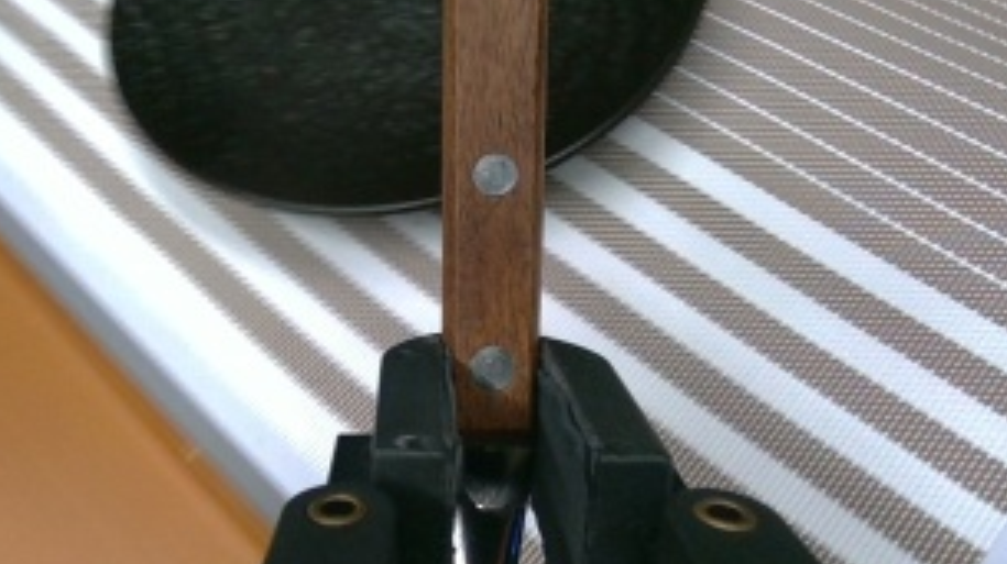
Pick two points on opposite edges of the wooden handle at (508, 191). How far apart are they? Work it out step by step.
Physical size ≈ 1.2 cm
Edge pixels: (444, 191), (543, 191)
Size in pixels = 543 − 444 = 99 px
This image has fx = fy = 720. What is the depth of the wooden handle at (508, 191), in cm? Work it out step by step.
Depth = focal length × physical size ÷ size in pixels = 720 × 1.2 ÷ 99 = 8.7 cm
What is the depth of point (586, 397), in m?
0.082
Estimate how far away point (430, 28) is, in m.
0.253
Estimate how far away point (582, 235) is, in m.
0.220
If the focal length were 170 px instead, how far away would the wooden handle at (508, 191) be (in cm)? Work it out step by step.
Depth = focal length × physical size ÷ size in pixels = 170 × 1.2 ÷ 99 = 2.1 cm
